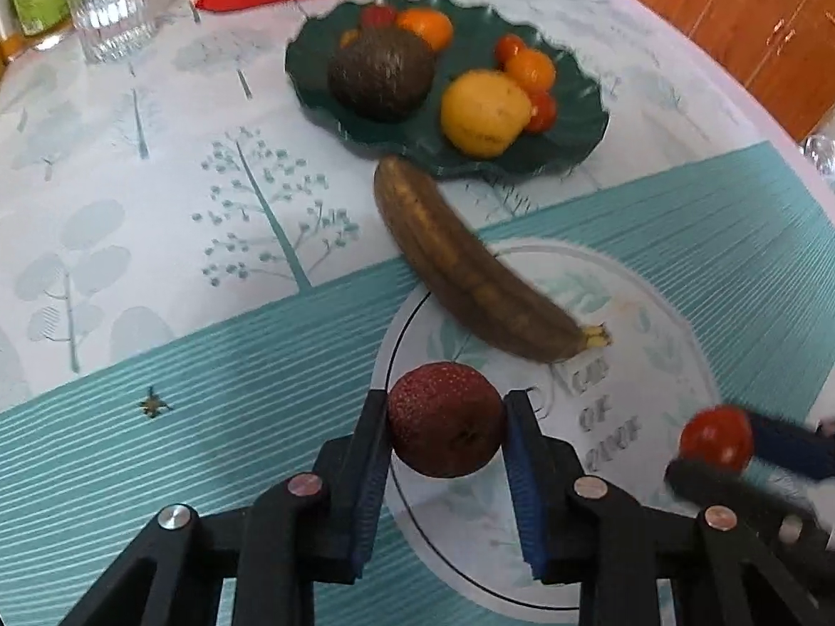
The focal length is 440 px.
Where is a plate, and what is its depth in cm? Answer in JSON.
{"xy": [585, 124], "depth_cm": 29.3}
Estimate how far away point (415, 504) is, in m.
0.167
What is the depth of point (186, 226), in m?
0.206
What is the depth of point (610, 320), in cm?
23.4
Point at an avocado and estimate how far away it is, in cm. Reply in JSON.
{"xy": [380, 74], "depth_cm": 22.5}
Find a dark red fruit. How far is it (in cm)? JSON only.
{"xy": [446, 427], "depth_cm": 10.2}
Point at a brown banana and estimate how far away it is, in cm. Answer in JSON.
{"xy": [471, 267], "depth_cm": 19.0}
